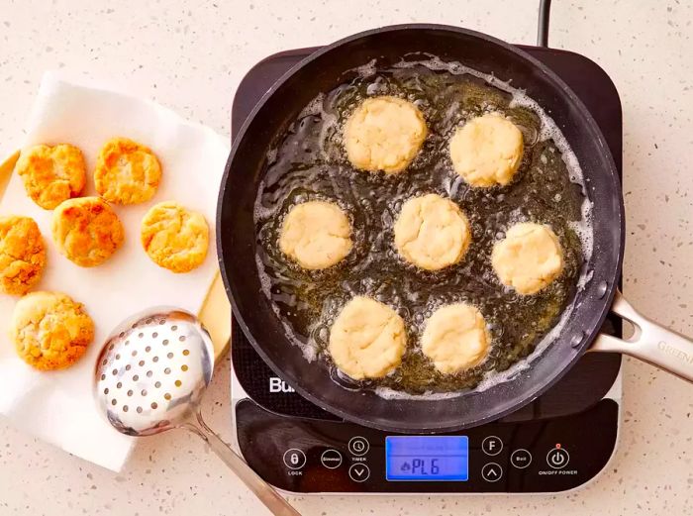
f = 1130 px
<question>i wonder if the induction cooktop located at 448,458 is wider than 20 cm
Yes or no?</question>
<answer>Yes</answer>
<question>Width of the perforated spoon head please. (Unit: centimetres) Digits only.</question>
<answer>11.0</answer>
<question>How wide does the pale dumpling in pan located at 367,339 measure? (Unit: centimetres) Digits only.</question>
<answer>6.0</answer>
